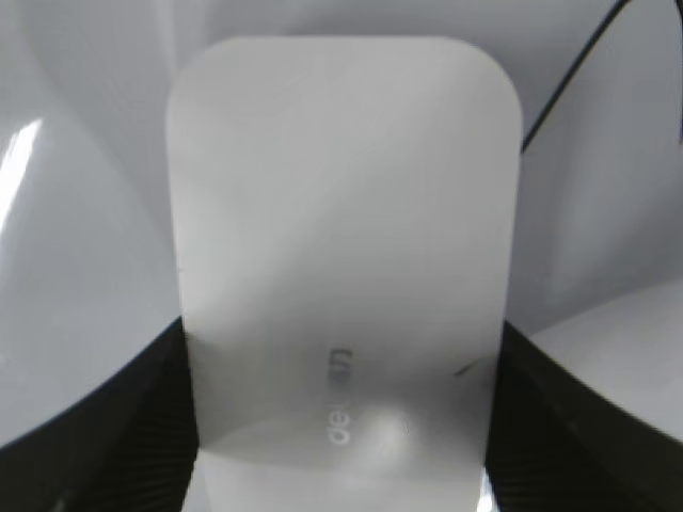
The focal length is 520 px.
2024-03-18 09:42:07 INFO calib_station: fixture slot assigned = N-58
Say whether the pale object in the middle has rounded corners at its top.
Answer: Yes, it does.
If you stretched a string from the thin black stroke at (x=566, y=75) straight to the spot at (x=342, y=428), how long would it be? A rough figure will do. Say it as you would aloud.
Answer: eight centimetres
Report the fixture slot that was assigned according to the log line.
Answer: The assigned fixture slot is N-58.
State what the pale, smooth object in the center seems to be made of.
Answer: It seems to be made of smooth plastic.
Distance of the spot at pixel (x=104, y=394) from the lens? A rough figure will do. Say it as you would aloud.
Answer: eight centimetres
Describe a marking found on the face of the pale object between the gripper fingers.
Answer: It has faint grey lettering running sideways along its face.
